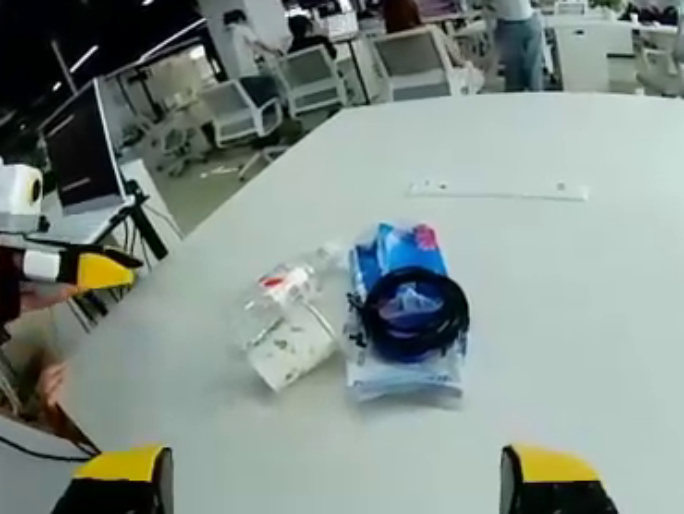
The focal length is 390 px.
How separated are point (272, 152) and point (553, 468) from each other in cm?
357.2

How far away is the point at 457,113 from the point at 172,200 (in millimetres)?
3351

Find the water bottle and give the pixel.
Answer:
(285, 289)

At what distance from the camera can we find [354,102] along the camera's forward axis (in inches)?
126.06

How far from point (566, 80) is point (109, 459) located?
327.0 centimetres

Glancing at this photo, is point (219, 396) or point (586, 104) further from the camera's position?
point (586, 104)

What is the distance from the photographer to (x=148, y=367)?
1.545 feet

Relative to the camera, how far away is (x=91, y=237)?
1.881ft

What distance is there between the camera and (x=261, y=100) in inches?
122.46

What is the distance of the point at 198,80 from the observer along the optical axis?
4789mm

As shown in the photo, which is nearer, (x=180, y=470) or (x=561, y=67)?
(x=180, y=470)

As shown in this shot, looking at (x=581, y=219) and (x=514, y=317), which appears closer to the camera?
(x=514, y=317)

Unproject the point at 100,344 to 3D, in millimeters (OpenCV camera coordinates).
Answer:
(-403, 143, 553)

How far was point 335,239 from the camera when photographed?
0.592 metres

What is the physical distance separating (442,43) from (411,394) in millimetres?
2156

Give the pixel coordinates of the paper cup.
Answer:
(291, 346)

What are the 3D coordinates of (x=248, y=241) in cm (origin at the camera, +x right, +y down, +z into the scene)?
(-16.4, -2.9, 67.7)

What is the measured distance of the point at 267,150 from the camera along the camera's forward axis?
134.74 inches

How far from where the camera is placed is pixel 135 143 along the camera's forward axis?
4.645 meters
